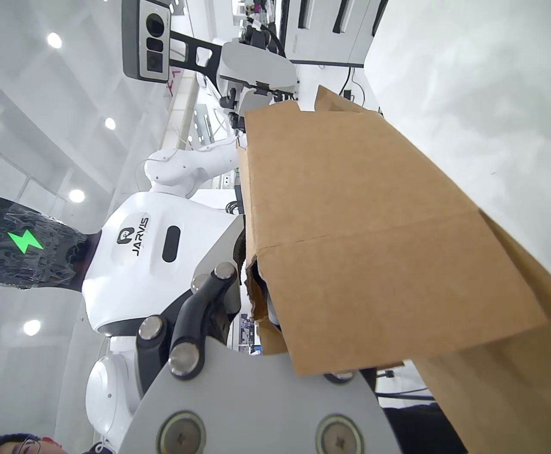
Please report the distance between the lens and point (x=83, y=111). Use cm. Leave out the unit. 351.8
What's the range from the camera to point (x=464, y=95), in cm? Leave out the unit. 26.8
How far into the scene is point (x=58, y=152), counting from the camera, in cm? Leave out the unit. 314.0
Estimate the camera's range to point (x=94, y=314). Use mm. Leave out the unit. 350
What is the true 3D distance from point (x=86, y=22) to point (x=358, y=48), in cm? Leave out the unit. 559.7
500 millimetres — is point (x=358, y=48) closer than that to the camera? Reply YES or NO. NO
